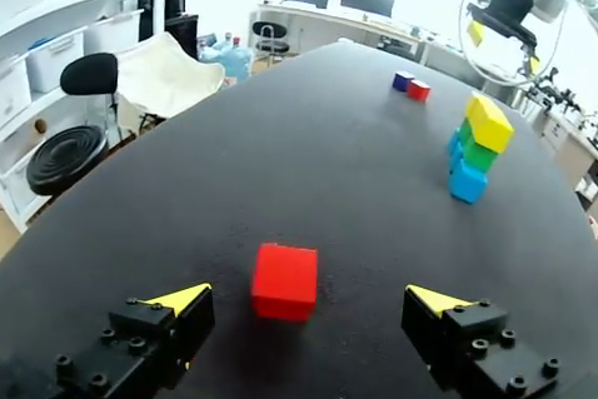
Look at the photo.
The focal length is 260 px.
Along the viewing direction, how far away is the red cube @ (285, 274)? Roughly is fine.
Roughly 13 cm from the viewpoint.
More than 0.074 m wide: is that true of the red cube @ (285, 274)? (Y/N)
N.
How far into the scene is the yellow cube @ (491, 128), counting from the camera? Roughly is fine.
It's about 20 cm away.
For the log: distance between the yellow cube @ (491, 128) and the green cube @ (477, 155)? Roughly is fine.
Somewhere around 4 cm.
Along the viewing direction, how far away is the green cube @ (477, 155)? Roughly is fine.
23 cm from the camera.
